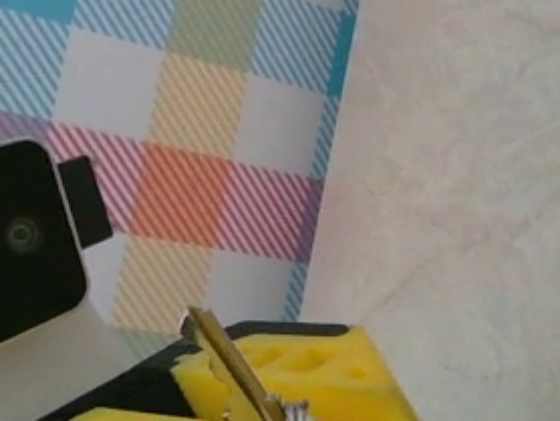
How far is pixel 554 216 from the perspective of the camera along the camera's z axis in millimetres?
468

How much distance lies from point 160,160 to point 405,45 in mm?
252

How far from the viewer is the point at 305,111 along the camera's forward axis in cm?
80.4

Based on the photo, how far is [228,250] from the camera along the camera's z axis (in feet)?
2.56

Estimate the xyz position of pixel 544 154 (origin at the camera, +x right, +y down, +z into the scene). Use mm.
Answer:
(163, -35, 484)

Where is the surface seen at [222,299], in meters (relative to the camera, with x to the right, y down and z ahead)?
(-0.056, 0.086, 0.781)

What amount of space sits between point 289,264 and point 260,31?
236 millimetres

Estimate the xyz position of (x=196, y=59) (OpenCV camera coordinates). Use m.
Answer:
(-0.080, -0.145, 0.755)

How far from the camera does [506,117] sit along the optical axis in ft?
1.72

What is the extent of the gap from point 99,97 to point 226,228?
0.571ft

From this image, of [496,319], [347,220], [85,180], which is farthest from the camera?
[347,220]

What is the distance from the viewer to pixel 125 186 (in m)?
0.74

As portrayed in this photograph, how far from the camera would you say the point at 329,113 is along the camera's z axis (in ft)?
2.67

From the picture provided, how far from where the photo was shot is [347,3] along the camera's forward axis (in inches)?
32.12

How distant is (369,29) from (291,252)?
9.33 inches

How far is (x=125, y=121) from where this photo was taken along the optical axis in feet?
2.40

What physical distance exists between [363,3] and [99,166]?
0.951 ft

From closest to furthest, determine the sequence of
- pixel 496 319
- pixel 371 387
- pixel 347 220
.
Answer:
1. pixel 371 387
2. pixel 496 319
3. pixel 347 220

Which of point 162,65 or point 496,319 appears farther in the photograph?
point 162,65

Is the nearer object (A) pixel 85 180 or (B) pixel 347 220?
(A) pixel 85 180

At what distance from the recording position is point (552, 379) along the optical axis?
448mm

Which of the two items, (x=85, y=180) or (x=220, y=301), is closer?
(x=85, y=180)

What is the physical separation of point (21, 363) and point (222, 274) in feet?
1.94
